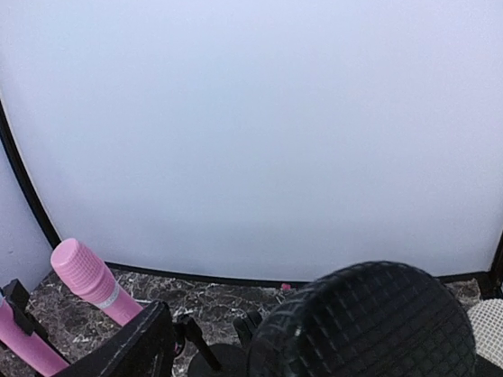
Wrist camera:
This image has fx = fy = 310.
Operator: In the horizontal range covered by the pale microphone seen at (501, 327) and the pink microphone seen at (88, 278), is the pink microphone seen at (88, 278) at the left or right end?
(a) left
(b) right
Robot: a
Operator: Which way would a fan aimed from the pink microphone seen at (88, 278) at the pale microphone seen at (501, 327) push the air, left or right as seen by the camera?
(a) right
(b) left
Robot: a
